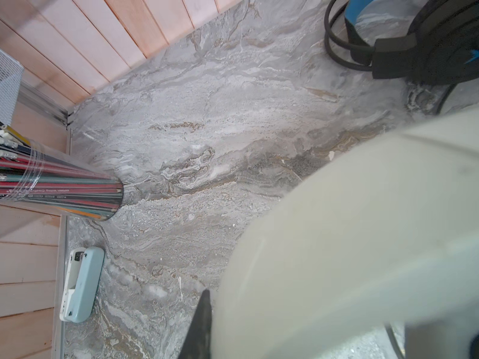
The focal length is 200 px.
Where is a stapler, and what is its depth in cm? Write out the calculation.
Position in the image: (85, 258)
Opposite edges: (65, 280), (97, 287)
Size in the image = sqrt((97 - 65)^2 + (287 - 280)^2) = 33 px
Real size ≈ 5.1 cm
Distance = focal length * real size / size in the image = 200 * 5.1 / 33 = 30.9 cm
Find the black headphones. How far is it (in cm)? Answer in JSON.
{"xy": [456, 45], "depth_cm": 19.8}
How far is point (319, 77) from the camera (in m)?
0.309
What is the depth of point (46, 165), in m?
0.268
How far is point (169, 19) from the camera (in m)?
0.453
